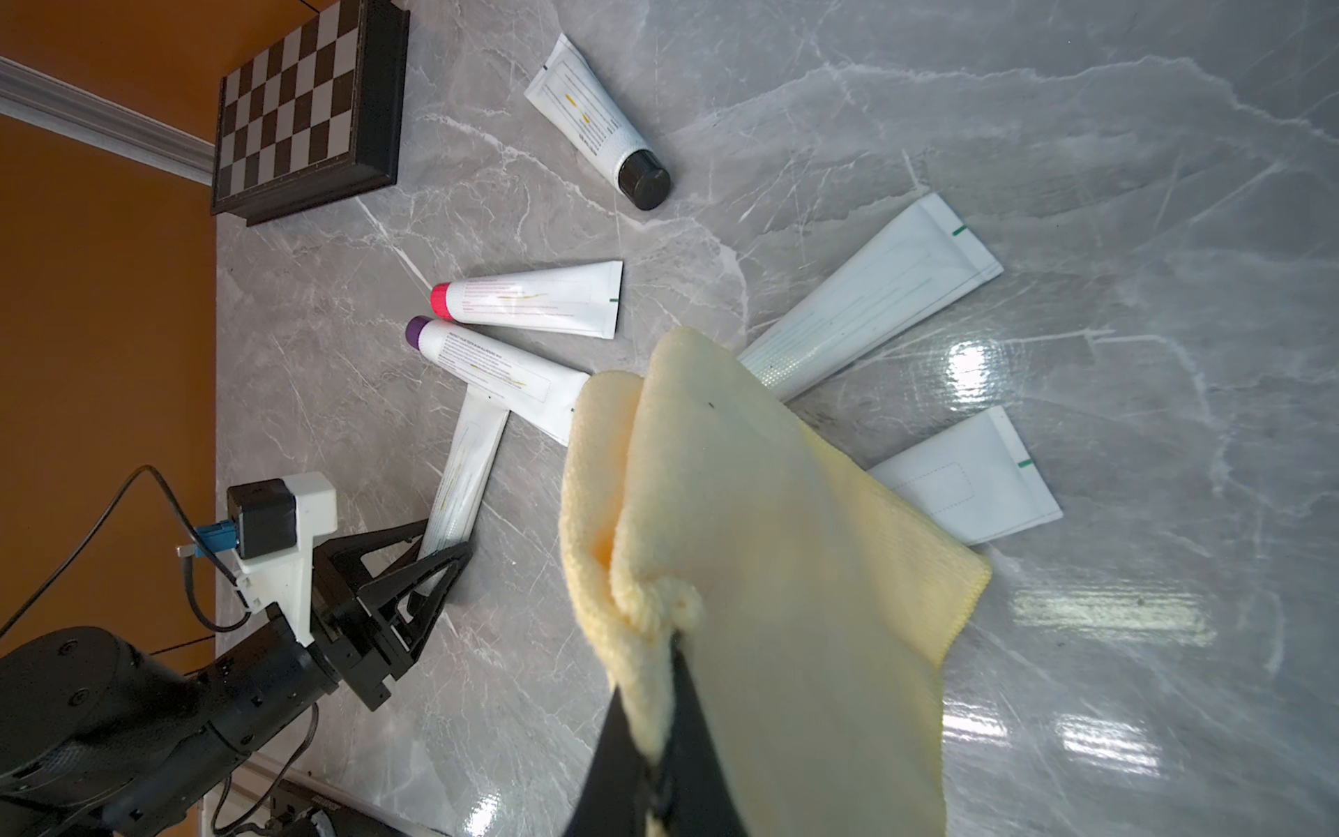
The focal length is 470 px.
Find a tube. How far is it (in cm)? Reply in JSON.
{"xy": [565, 91], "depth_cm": 32.7}
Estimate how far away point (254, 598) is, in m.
0.286
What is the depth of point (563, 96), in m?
0.328
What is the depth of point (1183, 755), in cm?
18.2
